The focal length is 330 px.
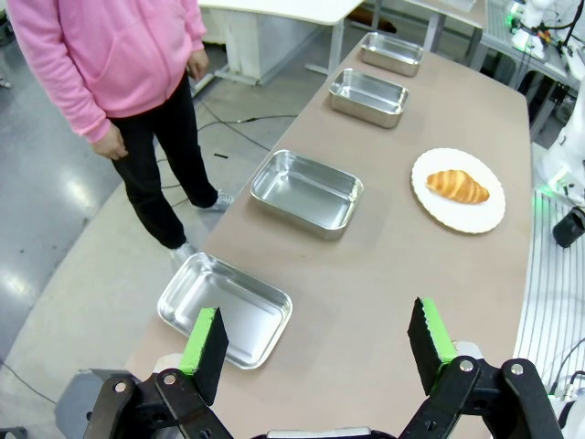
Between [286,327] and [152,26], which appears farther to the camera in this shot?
[152,26]

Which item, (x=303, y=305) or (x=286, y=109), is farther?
(x=286, y=109)

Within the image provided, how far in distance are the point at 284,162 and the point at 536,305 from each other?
71.6 centimetres

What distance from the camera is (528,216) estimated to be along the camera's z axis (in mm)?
625

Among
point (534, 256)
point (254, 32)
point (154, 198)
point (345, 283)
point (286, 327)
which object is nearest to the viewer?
point (286, 327)

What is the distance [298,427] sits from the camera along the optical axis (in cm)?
42.7

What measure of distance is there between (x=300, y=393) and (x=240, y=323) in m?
0.145

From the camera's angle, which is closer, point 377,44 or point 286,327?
point 286,327

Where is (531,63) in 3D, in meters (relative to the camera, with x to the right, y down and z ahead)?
(1.170, -0.787, 1.179)

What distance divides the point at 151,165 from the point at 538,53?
70.26 inches

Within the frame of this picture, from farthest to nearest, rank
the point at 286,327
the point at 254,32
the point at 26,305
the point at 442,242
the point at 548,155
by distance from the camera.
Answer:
the point at 254,32
the point at 26,305
the point at 548,155
the point at 442,242
the point at 286,327

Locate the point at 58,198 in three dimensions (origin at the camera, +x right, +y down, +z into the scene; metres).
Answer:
(-1.501, -0.164, 1.760)

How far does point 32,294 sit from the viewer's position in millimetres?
1439

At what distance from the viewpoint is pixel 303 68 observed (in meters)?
2.360

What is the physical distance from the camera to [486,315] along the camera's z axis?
1.674ft

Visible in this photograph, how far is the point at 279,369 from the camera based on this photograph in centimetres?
47.3

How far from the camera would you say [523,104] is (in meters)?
0.846

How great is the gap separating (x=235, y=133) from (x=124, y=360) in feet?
4.748

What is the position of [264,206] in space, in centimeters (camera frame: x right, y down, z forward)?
(-5.0, -3.3, 59.1)

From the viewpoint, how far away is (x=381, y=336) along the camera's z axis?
499mm

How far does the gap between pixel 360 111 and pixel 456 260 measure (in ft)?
1.319

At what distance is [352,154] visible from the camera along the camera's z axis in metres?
0.702

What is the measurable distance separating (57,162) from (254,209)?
6.918 ft
